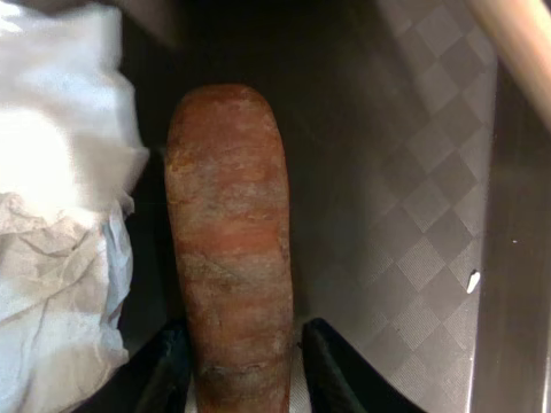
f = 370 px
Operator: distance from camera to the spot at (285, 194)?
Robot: 8.0 cm
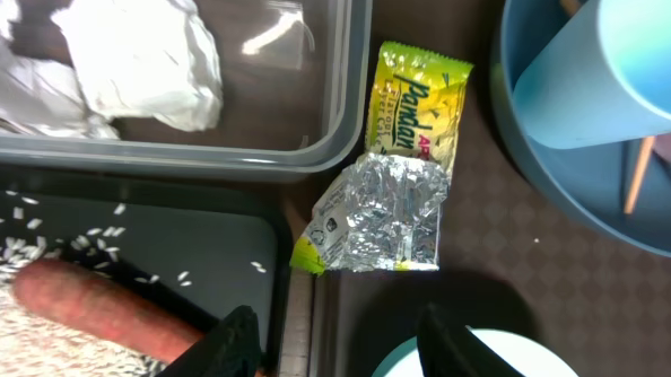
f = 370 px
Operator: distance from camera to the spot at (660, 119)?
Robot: 14.2 cm
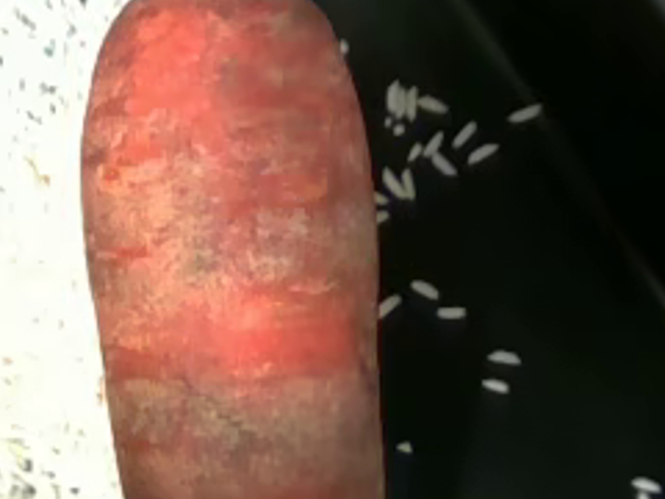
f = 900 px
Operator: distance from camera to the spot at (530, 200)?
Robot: 19.2 cm
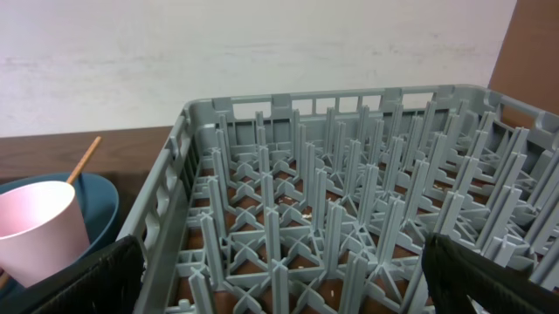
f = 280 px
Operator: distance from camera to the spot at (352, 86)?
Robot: 60.2 cm
